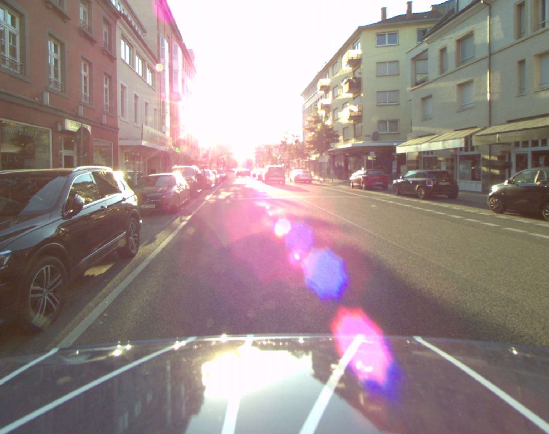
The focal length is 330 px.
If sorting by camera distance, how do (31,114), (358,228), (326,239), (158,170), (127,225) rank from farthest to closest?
(158,170)
(31,114)
(358,228)
(326,239)
(127,225)

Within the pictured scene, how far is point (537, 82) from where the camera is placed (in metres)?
14.9

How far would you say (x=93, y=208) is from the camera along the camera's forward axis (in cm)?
458

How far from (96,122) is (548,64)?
20.3 meters

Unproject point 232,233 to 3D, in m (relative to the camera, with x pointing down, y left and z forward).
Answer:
(0.39, 1.13, 8.46)

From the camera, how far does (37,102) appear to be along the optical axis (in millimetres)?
9603

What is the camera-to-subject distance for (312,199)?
52.3ft

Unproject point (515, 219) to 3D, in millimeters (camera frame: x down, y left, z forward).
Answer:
(15, -7518, 11009)

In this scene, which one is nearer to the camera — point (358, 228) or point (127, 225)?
point (127, 225)

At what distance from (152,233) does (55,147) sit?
18.6 ft

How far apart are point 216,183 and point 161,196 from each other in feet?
53.1

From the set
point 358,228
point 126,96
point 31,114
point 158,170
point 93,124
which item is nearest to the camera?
point 358,228

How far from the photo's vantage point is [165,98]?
25.9m

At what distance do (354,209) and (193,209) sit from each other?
6.37m

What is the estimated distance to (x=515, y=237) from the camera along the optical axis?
325 inches

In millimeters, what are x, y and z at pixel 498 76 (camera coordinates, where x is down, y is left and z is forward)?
(-7290, -11434, 16864)

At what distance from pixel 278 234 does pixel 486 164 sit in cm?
1560

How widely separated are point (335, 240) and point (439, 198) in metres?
12.1

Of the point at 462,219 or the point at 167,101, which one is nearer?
the point at 462,219

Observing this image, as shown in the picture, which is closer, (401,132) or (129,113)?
(129,113)

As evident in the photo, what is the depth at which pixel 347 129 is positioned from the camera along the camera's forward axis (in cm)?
4000

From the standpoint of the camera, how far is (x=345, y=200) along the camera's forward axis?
1589 cm

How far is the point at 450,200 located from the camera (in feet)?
54.4
